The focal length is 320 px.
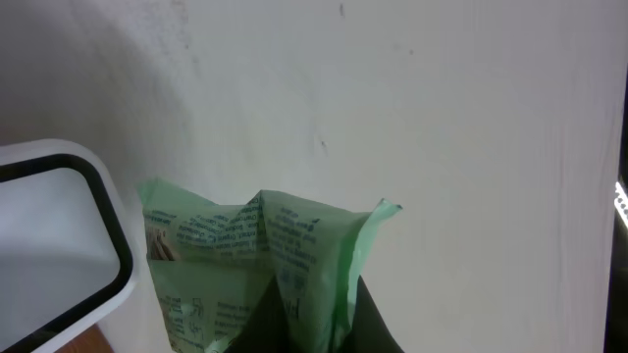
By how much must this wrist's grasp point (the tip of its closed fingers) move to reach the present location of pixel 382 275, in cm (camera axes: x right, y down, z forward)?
(4.8, 3.2, 11.7)

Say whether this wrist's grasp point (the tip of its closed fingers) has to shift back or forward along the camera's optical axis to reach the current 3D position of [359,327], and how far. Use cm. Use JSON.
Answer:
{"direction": "back", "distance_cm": 3.2}

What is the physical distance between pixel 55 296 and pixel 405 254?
0.188 m

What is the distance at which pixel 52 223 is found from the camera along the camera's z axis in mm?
145

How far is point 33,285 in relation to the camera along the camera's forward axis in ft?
0.445

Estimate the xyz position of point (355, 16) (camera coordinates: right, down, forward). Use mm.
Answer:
(23, -81, 161)

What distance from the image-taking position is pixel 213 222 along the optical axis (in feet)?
0.358

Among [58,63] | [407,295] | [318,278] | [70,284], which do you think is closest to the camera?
[318,278]

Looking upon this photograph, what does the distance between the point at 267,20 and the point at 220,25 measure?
0.025 meters

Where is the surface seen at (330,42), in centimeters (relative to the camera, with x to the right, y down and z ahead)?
(1.0, -6.9, 16.6)

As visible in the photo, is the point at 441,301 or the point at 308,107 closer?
the point at 308,107

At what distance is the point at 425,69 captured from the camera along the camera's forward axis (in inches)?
6.72

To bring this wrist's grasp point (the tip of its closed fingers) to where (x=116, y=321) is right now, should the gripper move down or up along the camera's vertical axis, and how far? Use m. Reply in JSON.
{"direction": "down", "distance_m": 0.075}

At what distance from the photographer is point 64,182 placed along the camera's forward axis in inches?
5.97

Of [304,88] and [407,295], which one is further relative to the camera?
[407,295]

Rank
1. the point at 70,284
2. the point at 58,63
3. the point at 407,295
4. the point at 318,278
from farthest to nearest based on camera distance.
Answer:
1. the point at 407,295
2. the point at 58,63
3. the point at 70,284
4. the point at 318,278

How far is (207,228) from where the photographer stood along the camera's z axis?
109 mm

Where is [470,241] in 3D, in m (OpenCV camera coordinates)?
(0.104, 0.043, 0.206)

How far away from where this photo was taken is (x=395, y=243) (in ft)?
0.668

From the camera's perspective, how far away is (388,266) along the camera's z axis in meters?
0.209

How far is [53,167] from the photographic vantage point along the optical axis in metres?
0.148

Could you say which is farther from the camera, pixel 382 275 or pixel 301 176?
pixel 382 275

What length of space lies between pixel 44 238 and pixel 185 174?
7.4 centimetres

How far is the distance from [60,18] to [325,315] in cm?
20.2

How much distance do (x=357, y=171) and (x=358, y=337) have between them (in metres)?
0.134

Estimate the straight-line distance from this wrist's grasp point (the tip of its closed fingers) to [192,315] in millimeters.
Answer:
47

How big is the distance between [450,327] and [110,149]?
0.256 m
